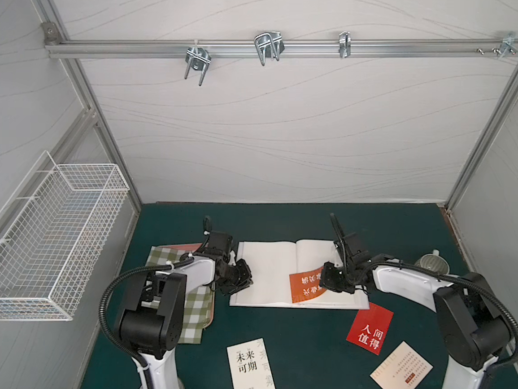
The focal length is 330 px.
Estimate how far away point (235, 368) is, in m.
0.863
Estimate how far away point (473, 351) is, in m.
0.497
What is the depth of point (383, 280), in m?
0.673
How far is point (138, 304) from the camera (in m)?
0.538
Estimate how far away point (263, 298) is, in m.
0.990
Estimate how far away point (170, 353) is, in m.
0.573
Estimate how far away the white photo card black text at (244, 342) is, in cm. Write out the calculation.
Endpoints: (226, 347), (262, 338)
Physical span ≈ 10.1 cm
Span in the image = √((262 - 226)² + (347 - 338)²) = 37 px
Distance = focal length × physical span / span in the image = 330 × 10.1 / 37 = 90.1 cm
